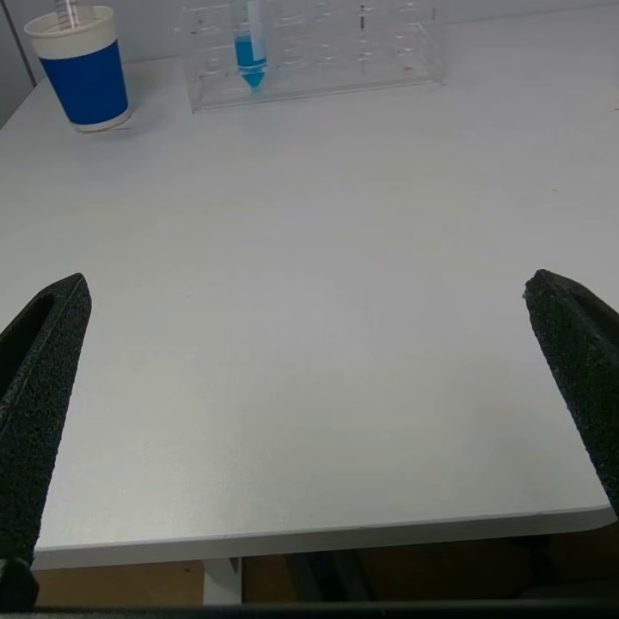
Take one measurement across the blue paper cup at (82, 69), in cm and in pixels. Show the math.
Real size ≈ 6.3 cm
Edges: (49, 78), (120, 60)
Size in the image = √((120 − 49)² + (78 − 60)²) = 73 px
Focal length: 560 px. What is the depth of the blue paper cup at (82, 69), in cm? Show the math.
Distance = focal length × real size ÷ size in the image = 560 × 6.3 ÷ 73 = 48.3 cm
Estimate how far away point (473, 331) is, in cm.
27.8
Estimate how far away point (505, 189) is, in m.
0.367
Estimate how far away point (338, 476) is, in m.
0.230
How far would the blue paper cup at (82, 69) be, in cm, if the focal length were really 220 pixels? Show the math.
Distance = focal length × real size ÷ size in the image = 220 × 6.3 ÷ 73 = 19.0 cm
